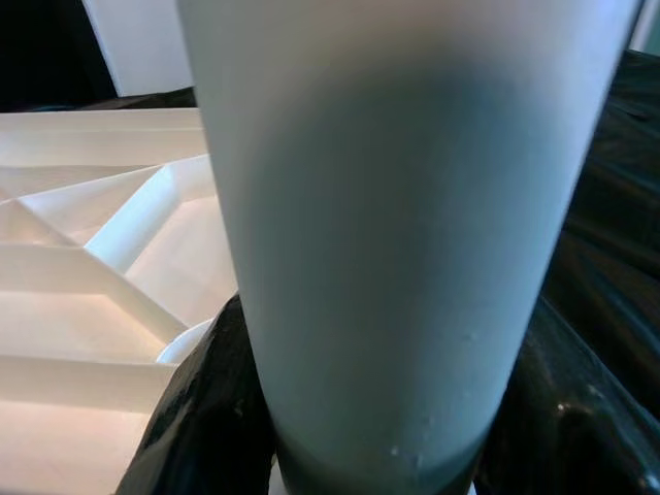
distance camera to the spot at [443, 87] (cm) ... 4
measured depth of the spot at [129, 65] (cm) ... 53
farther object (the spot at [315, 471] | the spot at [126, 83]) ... spot at [126, 83]
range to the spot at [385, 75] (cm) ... 4
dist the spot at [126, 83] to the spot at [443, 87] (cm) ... 60
